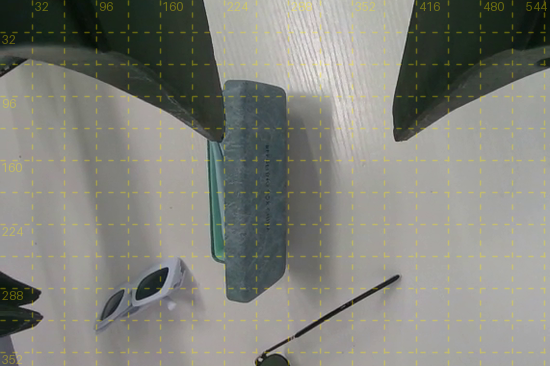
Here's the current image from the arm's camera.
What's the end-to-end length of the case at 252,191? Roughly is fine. 156 millimetres
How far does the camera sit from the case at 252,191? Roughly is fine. 267 millimetres
